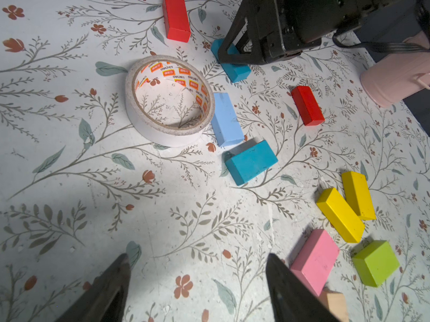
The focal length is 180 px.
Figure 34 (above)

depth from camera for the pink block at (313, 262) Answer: Approx. 199 mm.
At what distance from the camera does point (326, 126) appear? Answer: Approx. 322 mm.
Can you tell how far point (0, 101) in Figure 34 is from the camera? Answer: Approx. 132 mm.
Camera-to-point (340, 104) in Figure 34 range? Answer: Approx. 364 mm.
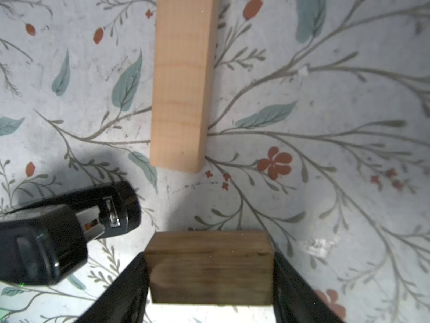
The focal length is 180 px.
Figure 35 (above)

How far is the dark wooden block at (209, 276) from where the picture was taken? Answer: Approx. 84 mm.
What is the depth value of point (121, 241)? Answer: Approx. 119 mm.
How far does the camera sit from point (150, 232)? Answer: Approx. 113 mm.
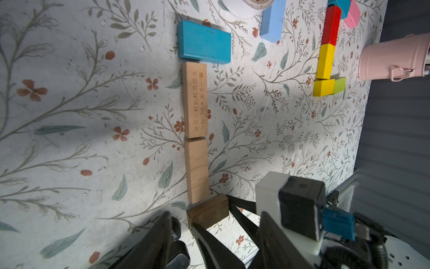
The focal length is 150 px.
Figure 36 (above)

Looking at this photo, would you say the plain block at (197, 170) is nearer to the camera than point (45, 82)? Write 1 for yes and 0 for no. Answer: 0
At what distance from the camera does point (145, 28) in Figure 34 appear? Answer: Approx. 224 mm.
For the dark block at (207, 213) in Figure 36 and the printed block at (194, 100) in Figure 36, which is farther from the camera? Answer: The dark block.
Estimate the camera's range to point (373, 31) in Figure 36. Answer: Approx. 444 mm.
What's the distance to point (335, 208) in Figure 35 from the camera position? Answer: Approx. 89 mm.
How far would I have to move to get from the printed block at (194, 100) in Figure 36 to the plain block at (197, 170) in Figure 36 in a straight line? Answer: Approx. 77 mm.
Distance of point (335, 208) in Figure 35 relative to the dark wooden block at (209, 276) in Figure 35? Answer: Approx. 67 mm.
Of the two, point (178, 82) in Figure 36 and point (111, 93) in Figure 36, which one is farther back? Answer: Point (178, 82) in Figure 36.
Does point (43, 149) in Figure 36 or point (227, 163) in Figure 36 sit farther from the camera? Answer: Point (227, 163) in Figure 36.
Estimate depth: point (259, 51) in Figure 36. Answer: Approx. 215 mm.
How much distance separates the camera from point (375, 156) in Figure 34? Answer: Approx. 354 mm.
